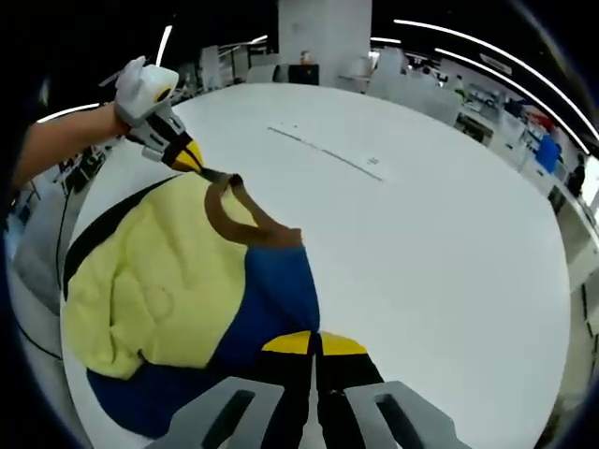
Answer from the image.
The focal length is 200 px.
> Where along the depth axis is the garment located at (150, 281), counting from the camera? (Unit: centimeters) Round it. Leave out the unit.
12
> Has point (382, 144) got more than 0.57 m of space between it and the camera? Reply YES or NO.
NO
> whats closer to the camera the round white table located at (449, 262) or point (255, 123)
round white table located at (449, 262)
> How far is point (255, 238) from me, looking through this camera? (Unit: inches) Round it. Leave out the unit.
7
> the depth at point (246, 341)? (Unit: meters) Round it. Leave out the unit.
0.11
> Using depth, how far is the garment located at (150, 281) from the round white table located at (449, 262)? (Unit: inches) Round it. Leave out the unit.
11
